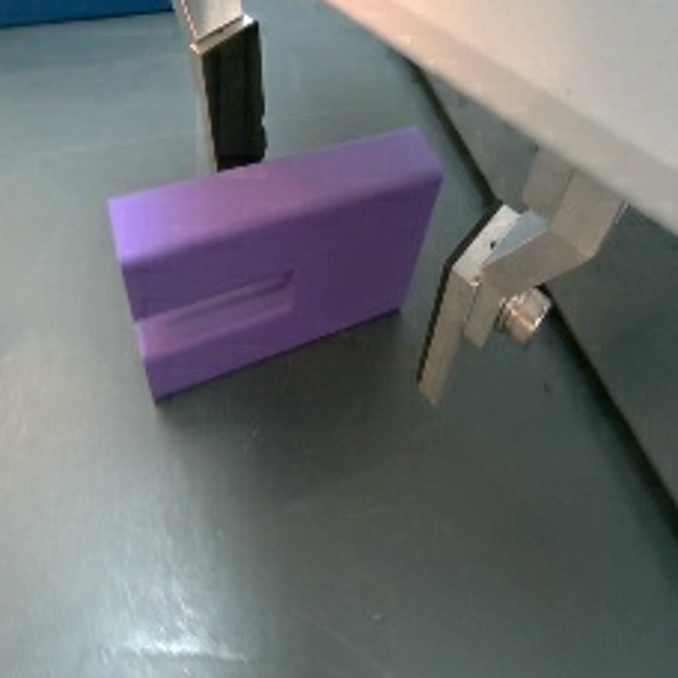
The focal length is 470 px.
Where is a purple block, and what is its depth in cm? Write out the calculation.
Position in the image: (233, 269)
Edge pixels: (128, 300), (425, 225)
Size in the image = sqrt((425 - 128)**2 + (300 - 225)**2) = 306 px
Physical size ~ 9.7 cm
Depth = focal length * physical size / size in the image = 470 * 9.7 / 306 = 14.9 cm
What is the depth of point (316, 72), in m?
0.26
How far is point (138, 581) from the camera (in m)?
0.14
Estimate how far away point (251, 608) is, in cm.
13.4
